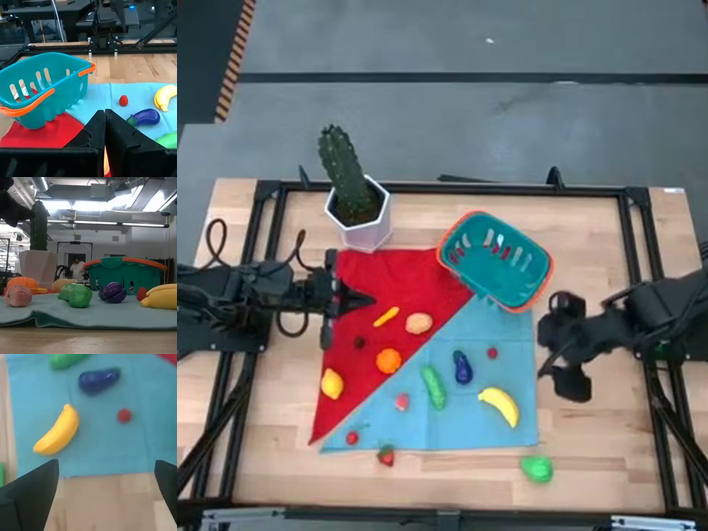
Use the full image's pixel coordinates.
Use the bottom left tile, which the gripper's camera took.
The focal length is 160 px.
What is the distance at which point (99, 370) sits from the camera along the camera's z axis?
278 millimetres

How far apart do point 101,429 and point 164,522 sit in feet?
0.574

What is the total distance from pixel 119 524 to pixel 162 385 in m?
0.237

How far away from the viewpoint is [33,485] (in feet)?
0.233

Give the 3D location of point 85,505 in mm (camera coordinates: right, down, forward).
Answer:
(-4, 100, 255)

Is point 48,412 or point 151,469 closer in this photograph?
point 151,469

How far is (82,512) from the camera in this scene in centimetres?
25.5

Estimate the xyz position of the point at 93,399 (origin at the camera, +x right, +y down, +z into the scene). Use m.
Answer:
(0.009, -0.075, 0.273)

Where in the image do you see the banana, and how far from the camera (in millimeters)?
(58,430), 245 millimeters

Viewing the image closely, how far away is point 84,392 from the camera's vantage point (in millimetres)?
277

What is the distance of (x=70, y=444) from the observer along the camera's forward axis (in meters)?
0.268

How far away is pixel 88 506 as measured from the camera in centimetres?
25.5

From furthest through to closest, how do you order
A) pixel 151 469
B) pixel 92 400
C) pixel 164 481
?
pixel 92 400, pixel 151 469, pixel 164 481

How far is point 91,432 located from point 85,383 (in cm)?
8.0

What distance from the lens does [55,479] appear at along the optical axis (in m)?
0.095

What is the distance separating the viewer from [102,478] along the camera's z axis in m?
0.257

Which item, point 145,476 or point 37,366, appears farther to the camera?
point 37,366

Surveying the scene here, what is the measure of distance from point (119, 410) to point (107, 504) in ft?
0.508
